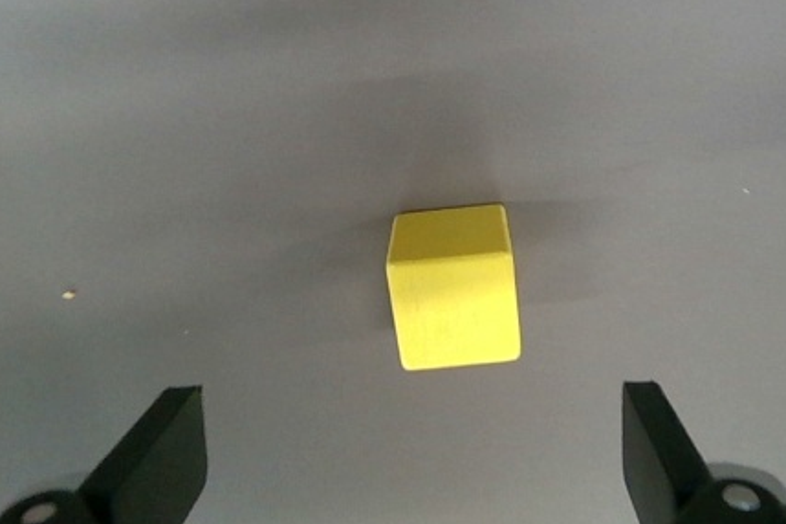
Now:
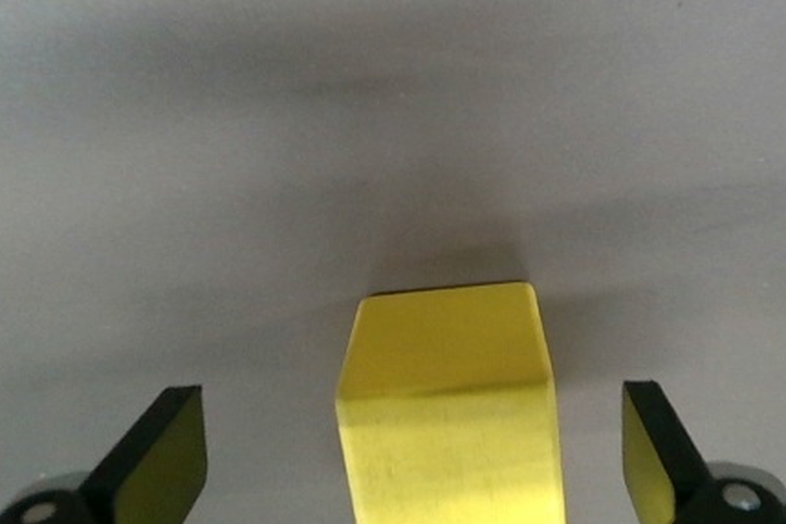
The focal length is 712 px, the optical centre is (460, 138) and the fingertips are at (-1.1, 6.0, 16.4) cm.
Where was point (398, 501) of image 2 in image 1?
[422, 328]
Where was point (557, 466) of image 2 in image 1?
[515, 306]
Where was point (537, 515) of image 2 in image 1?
[503, 336]
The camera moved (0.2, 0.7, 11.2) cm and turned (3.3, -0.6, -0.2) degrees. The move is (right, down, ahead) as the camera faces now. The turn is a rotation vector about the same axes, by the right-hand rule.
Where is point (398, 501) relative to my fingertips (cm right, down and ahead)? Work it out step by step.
In image 1: (422, 328)
Lens distortion: small
With the camera's turn undone = (422, 328) rotated by (-3.3, 0.6, 0.2) degrees = (428, 372)
Parallax in y = 372 - 501 = -129 px
Pixels from centre = 372 - 138 = 234 px
Depth = (focal length · move down - pixels from centre · move ahead) / parallax = (712 · 0.7 - 234 · 11.2) / (-129) = (498.4 - 2620.8) / (-129) = -2122.4 / (-129) = 16.5 cm
Right of the camera = (x - centre x) · depth / focal length = (398 - 460) · 16.5 / 712 = -1.4 cm
Down from the camera = (y - centre y) · depth / focal length = (501 - 138) · 16.5 / 712 = 8.4 cm
From the fingertips = (right, down, depth) - fingertips = (-1.4, 8.4, 16.5) - (-1.1, 6.0, 16.4) = (-0.3, 2.4, 0.1) cm
Is that point where the fingertips would close? no
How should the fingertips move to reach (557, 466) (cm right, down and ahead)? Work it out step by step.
In image 1: (515, 306)
Lens distortion: small
With the camera's turn undone = (515, 306) rotated by (-3.3, 0.6, 0.2) degrees = (523, 350)
Parallax in y = 350 - 466 = -116 px
Pixels from centre = 350 - 138 = 212 px
Depth = (focal length · move down - pixels from centre · move ahead) / parallax = (712 · 0.7 - 212 · 11.2) / (-116) = (498.4 - 2374.4) / (-116) = -1876 / (-116) = 16.2 cm
Right of the camera = (x - centre x) · depth / focal length = (557 - 460) · 16.2 / 712 = 2.2 cm
Down from the camera = (y - centre y) · depth / focal length = (466 - 138) · 16.2 / 712 = 7.5 cm
From the fingertips = (right, down, depth) - fingertips = (2.2, 7.5, 16.2) - (-1.1, 6.0, 16.4) = (3.3, 1.5, -0.2) cm
Is that point where the fingertips would close? maybe
